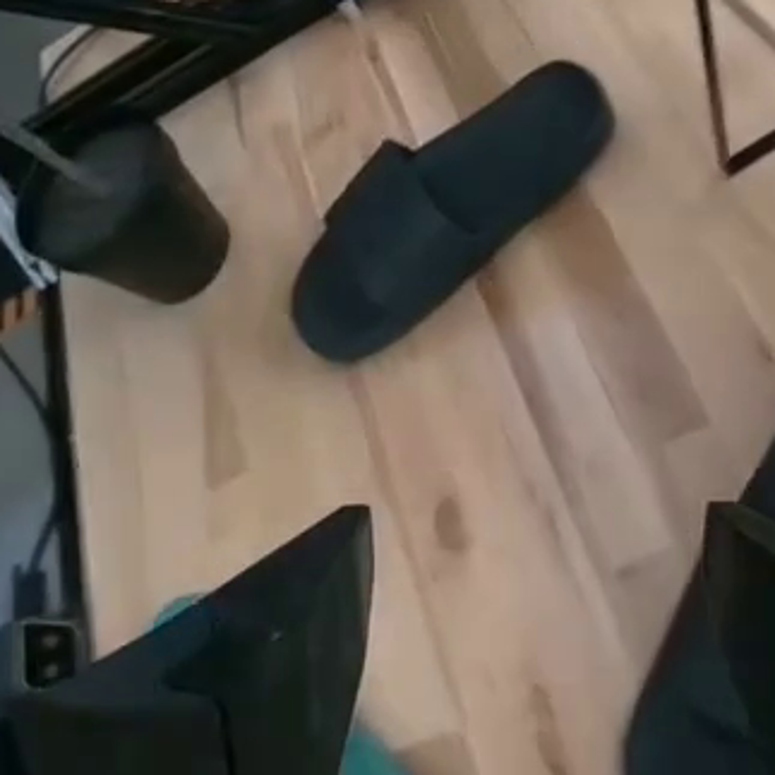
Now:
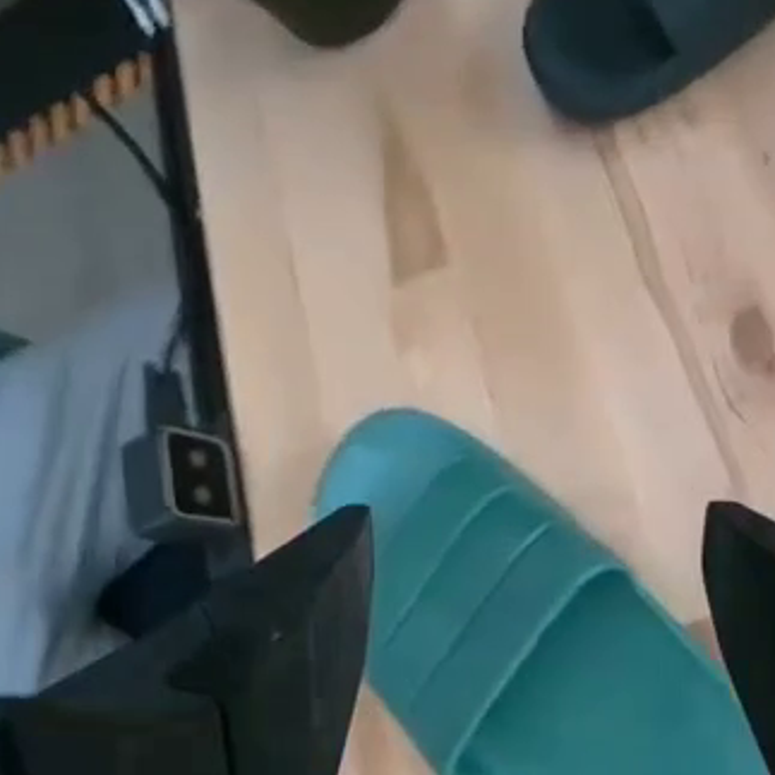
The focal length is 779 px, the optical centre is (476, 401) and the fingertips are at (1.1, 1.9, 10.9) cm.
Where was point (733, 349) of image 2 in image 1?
[434, 532]
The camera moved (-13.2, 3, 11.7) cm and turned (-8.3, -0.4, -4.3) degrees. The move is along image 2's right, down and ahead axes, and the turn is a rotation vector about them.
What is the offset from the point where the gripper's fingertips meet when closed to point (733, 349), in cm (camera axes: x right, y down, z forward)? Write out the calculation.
Same point in image 1: (434, 532)
Lens distortion: small
Corrected for the turn = (434, 532) rotated by (8.3, 0.4, 4.3) degrees = (435, 415)
Shift in x = 435 − 733 = -298 px
Pixels from centre = 435 − 476 = -41 px
Depth = (focal length × move right − pixels from centre × move ahead) ÷ shift = (779 × (-13.2) − (-41) × 11.7) ÷ (-298) = (-10282.8 − (-479.7)) ÷ (-298) = -9803.1 ÷ (-298) = 32.9 cm
Right of the camera = (x − centre x) × depth ÷ focal length = (733 − 476) × 32.9 ÷ 779 = 10.9 cm
Down from the camera = (y − centre y) × depth ÷ focal length = (349 − 401) × 32.9 ÷ 779 = -2.2 cm
Offset = (right, down, depth) − fingertips = (10.9, -2.2, 32.9) − (1.1, 1.9, 10.9) = (9.8, -4.1, 22.0) cm
Between the fingers? no
